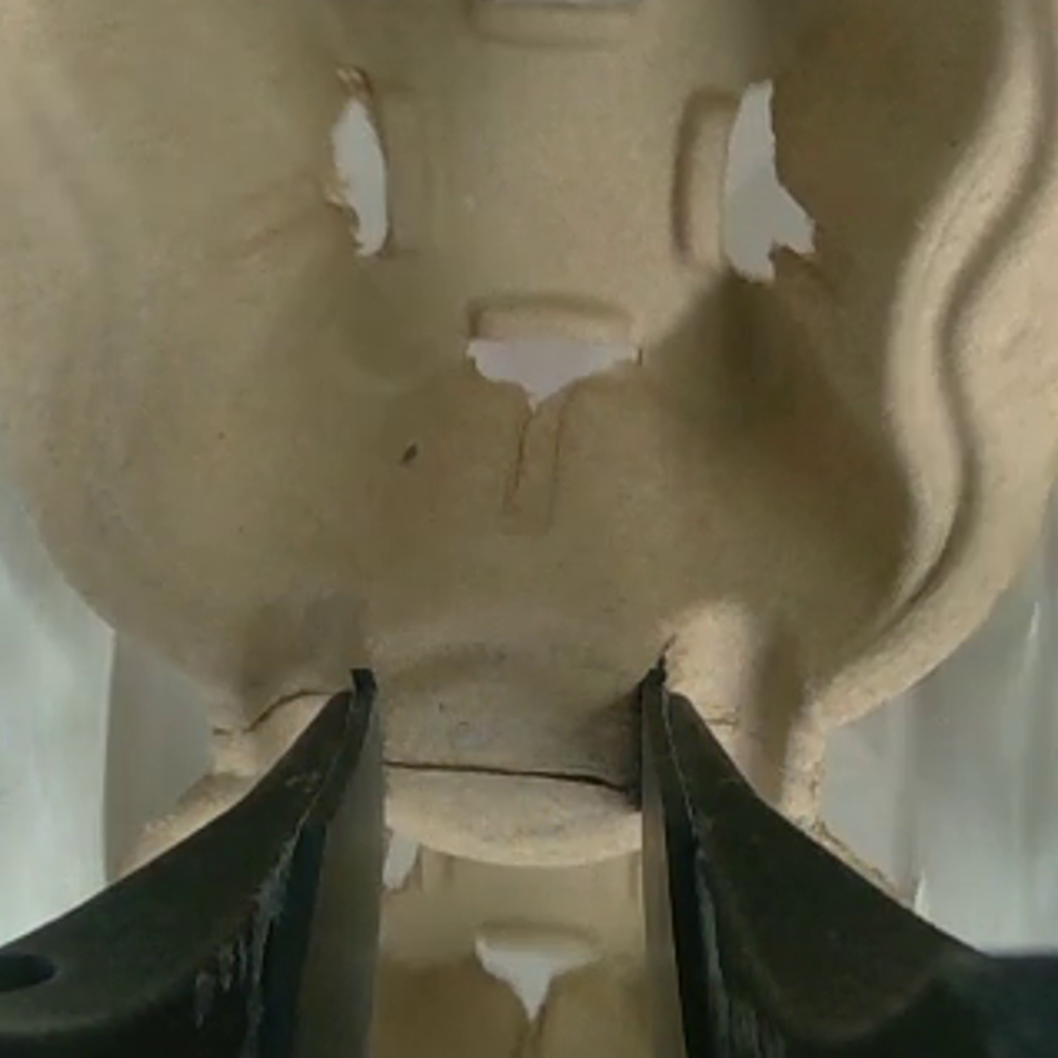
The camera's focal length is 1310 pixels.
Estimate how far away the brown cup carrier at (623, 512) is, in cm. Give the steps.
Physical size: about 9.9 cm
Endpoints: (34, 512), (1039, 512)
Size in the image = 1039 - 34 = 1005 px
Depth = focal length * physical size / size in the image = 1310 * 9.9 / 1005 = 12.9 cm
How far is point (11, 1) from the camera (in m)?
0.11
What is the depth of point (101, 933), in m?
0.08
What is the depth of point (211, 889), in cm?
8.7
